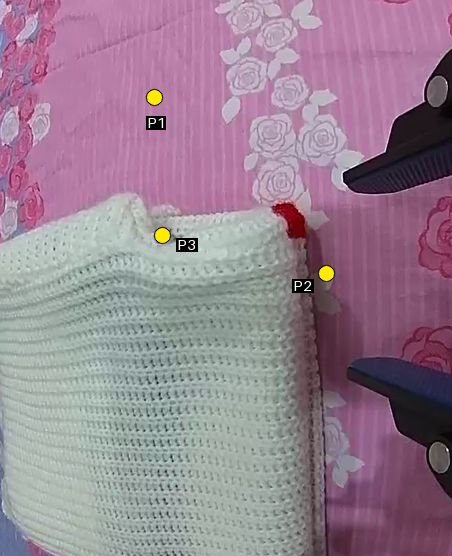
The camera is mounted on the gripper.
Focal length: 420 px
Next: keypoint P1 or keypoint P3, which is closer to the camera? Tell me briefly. keypoint P3
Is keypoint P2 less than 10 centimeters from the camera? No.
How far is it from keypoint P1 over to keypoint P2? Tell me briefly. roughly 14.6 centimeters
